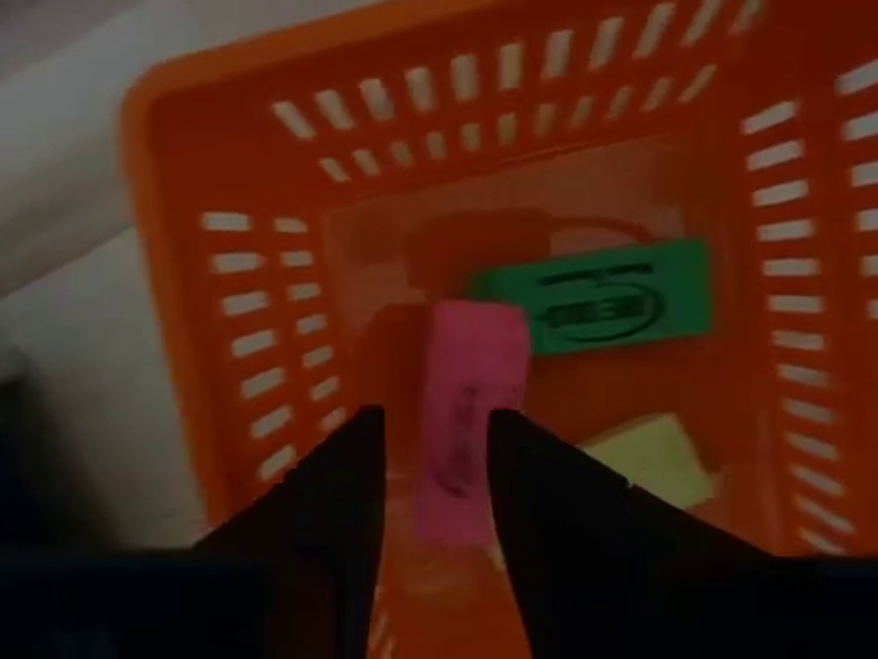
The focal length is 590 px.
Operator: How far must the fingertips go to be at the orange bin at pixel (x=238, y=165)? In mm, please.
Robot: 60
